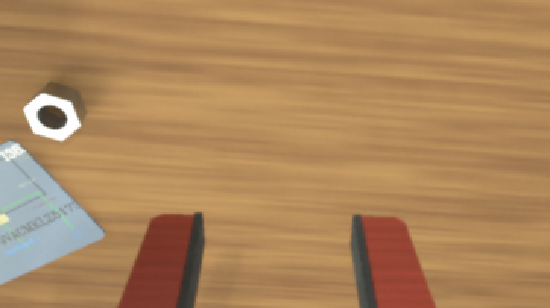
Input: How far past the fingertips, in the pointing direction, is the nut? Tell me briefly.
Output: Roughly 4 inches ahead of the tips.
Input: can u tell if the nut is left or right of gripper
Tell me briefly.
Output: Should be left.
